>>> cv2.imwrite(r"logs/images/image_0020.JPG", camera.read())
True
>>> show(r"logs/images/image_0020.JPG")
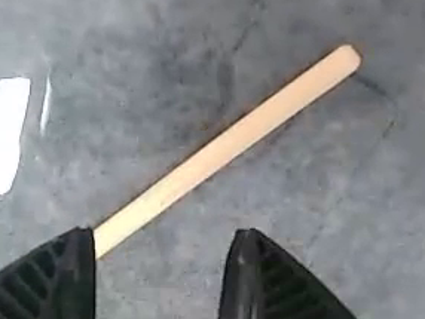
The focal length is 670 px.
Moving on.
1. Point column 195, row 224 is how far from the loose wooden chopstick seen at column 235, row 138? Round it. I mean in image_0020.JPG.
~2 centimeters.
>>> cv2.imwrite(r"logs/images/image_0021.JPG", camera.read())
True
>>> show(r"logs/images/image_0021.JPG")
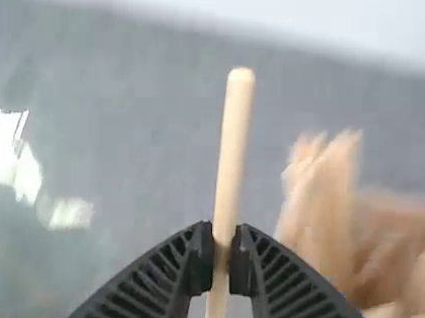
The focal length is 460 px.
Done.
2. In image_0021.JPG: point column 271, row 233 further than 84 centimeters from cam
No.
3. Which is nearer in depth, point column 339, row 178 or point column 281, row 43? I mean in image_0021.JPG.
Point column 339, row 178.
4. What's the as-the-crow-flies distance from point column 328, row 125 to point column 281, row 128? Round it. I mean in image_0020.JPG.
~1 centimeter.
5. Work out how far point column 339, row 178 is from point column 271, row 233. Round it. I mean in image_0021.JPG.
~17 centimeters.
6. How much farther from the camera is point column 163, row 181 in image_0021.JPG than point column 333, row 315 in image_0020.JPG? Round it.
32 centimeters.
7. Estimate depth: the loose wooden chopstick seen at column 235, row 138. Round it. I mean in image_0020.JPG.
~14 centimeters.
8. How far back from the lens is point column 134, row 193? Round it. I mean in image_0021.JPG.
~42 centimeters.
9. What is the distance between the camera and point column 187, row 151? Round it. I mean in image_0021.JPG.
~44 centimeters.
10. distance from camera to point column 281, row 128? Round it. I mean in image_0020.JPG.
~14 centimeters.
